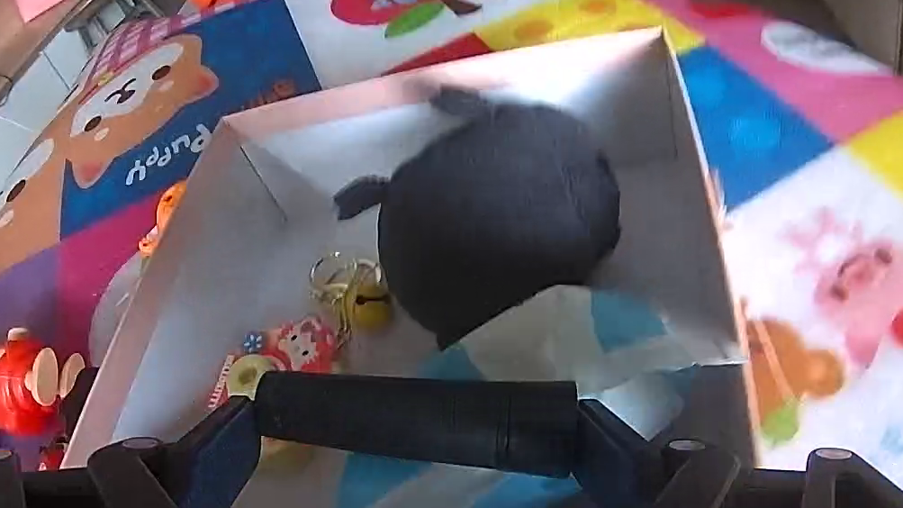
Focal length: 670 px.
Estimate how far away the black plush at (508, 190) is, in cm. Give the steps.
Physical size ≈ 8.3 cm
Opposite edges: (385, 274), (590, 135)
Apparent size = √((590 - 385)² + (274 - 135)²) = 248 px
Depth = focal length · physical size / apparent size = 670 · 8.3 / 248 = 22.4 cm
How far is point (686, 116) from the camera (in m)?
0.20
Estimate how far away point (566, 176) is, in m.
0.21
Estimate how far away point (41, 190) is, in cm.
43.0
